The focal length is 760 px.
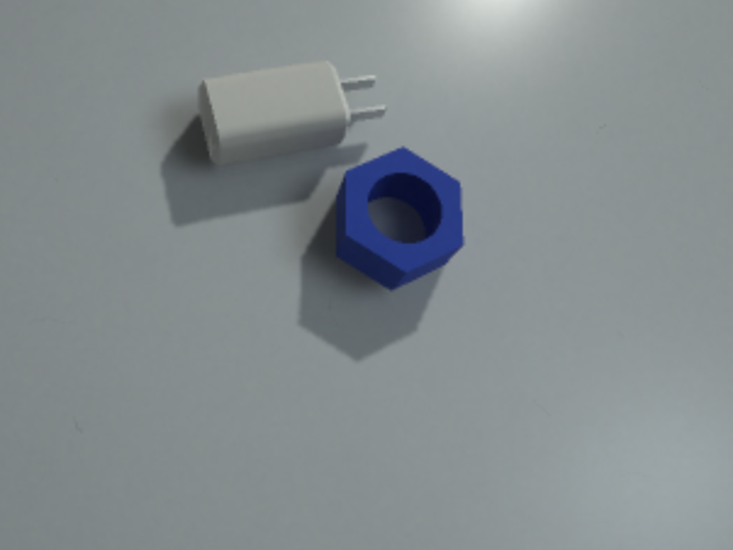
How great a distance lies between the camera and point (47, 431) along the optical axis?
0.22m

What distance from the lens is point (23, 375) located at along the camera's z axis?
0.733 ft

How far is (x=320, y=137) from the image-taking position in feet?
0.84

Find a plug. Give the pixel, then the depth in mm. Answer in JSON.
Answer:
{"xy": [278, 110], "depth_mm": 246}

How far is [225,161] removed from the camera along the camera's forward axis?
25.2 centimetres

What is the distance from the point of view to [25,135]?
249 mm

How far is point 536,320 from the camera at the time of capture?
0.27 meters

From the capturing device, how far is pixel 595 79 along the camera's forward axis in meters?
0.30

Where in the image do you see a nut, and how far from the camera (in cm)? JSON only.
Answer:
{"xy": [412, 191], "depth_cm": 25.9}

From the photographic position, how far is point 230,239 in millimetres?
251
